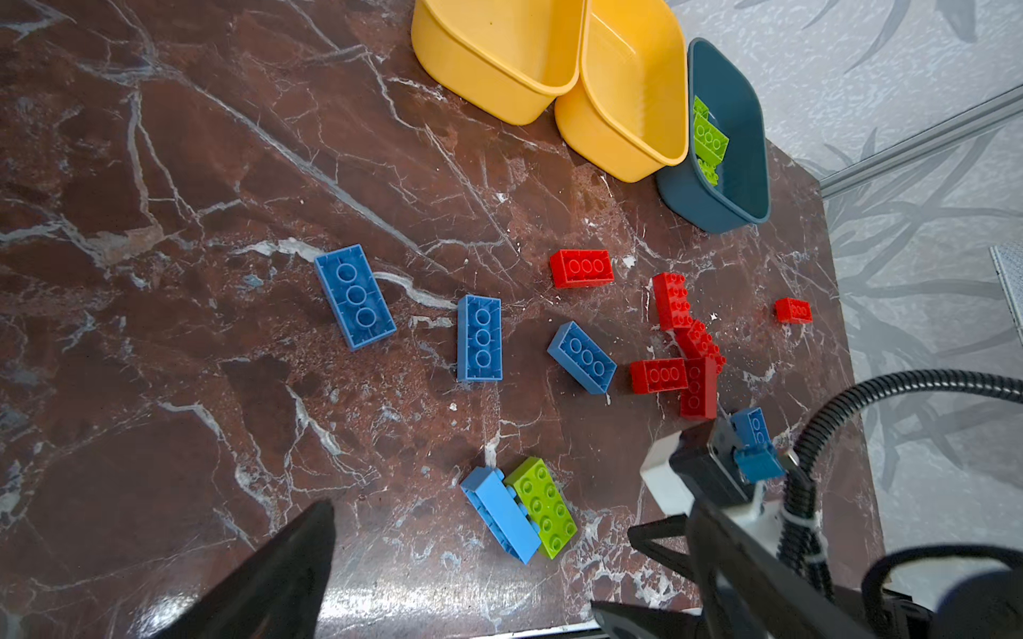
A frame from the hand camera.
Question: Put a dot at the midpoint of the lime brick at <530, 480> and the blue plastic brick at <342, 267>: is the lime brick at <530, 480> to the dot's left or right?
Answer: right

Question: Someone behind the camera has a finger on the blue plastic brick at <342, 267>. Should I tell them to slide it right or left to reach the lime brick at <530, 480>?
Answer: right

